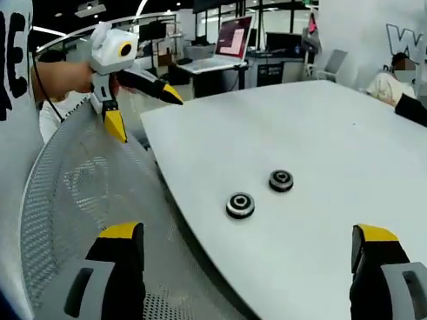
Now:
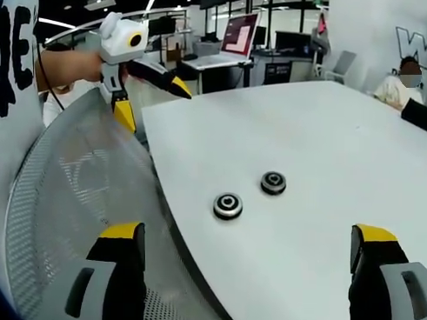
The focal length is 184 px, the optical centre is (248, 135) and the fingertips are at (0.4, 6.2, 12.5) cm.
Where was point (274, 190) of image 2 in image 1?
[282, 188]
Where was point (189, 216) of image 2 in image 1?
[202, 216]
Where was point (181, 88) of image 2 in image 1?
[172, 95]
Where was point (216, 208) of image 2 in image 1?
[229, 207]
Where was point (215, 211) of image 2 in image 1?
[228, 211]
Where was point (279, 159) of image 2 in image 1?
[282, 158]
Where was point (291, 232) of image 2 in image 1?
[302, 228]
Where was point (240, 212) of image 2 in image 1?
[252, 211]
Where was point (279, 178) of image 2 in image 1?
[287, 176]
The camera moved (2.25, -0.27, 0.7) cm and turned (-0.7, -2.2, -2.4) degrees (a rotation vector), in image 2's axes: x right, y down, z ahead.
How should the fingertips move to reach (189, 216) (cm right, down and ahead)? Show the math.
Match in image 1: (202, 216)
Lens distortion: too large to triangulate
Estimated depth: about 24.5 cm
Right of the camera: about -8.8 cm
Down from the camera: about 12.0 cm
From the fingertips = (right, down, depth) - fingertips = (-8.8, 12.0, 24.5) - (0.4, 6.2, 12.5) = (-9.2, 5.8, 12.0) cm
Between the fingers? no
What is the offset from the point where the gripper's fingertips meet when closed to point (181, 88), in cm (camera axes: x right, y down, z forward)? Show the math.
Match in image 1: (172, 95)
Lens distortion: too large to triangulate
Estimated depth: about 29.7 cm
Right of the camera: about -11.6 cm
Down from the camera: about -8.1 cm
From the fingertips = (right, down, depth) - fingertips = (-11.6, -8.1, 29.7) - (0.4, 6.2, 12.5) = (-12.0, -14.3, 17.2) cm
Between the fingers? no
